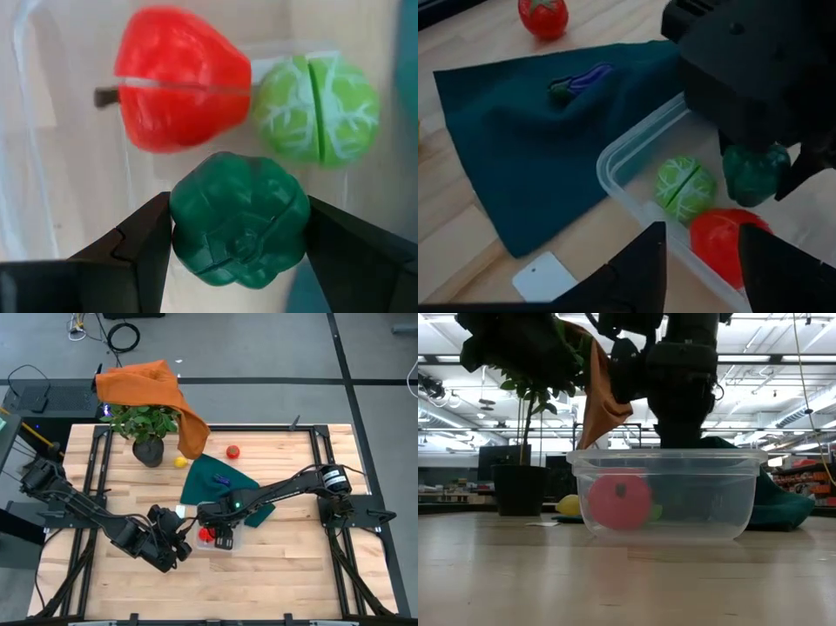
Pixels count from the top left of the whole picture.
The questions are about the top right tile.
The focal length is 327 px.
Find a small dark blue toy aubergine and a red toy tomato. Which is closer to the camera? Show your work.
Small dark blue toy aubergine: at (580, 82), depth ≈ 32.6 cm
Red toy tomato: at (543, 15), depth ≈ 36.4 cm
Compare the depths: 32.6 < 36.4
Closer: small dark blue toy aubergine
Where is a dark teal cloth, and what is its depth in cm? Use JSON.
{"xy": [541, 141], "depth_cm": 30.4}
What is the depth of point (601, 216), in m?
0.278
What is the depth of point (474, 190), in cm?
28.2
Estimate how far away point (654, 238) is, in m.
0.092
